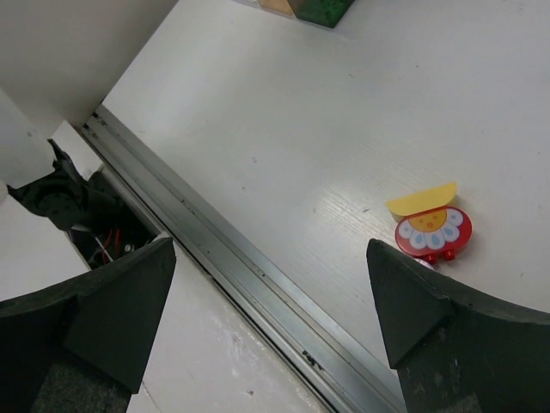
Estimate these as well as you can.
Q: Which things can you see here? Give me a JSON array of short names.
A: ["toy with a flower design", "yellow block", "metal rail", "white tabletop", "dark gripper fingers", "green block", "black fixture with wires"]
Q: What distance separates the metal rail at (x=258, y=284) from the camera in cm?
A: 39.1
Q: How far does the surface at (x=330, y=45) lie from the point of view of this shot in cm?
A: 44.9
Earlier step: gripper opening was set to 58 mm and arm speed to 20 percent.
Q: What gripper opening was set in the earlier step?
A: 58 mm
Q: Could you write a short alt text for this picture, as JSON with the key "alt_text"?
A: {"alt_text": "A gripper's view of a white table with a metal rail, a small flower-patterned toy and a yellow block."}
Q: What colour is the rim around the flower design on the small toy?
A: Red
Q: Farther one, the red flower disc at (x=433, y=231) or the surface at (x=353, y=181)?
A: surface at (x=353, y=181)
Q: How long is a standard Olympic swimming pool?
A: 50 metres
Q: i need the depth for the surface at (x=89, y=214)
[cm]
A: 45.5
